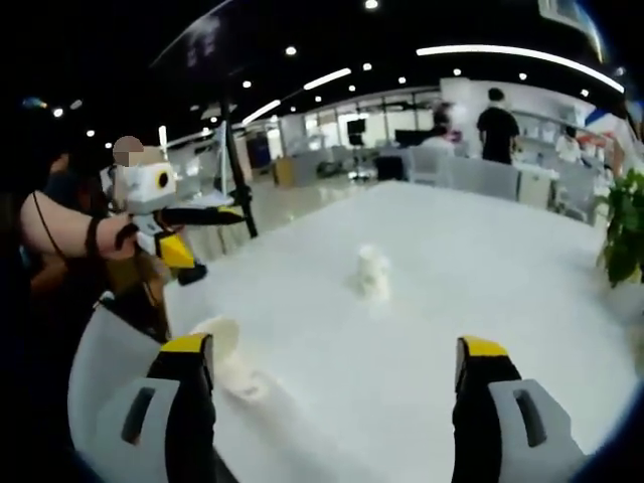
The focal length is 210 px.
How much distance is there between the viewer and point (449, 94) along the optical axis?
11.296ft

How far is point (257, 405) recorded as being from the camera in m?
0.208

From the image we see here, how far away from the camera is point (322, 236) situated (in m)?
0.647

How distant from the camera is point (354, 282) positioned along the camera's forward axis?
1.394 ft

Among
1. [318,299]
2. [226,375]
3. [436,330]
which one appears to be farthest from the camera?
[318,299]

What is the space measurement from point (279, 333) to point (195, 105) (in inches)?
215.05

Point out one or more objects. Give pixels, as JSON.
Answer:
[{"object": "potted green plant", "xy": [624, 236]}]

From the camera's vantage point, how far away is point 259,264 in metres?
0.545

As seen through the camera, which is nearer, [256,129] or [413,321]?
[413,321]

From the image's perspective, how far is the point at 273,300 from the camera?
0.406 meters

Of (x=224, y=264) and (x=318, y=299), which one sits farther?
(x=224, y=264)

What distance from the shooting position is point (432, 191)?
0.953 meters

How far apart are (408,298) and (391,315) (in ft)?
0.169

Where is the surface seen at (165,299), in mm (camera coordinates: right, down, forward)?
(-456, 149, 435)

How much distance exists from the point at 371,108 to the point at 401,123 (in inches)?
39.01

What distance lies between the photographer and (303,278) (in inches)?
18.24

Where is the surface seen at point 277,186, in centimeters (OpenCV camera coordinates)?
(-150.9, -156.7, 549.4)

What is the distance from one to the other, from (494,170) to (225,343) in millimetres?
1183
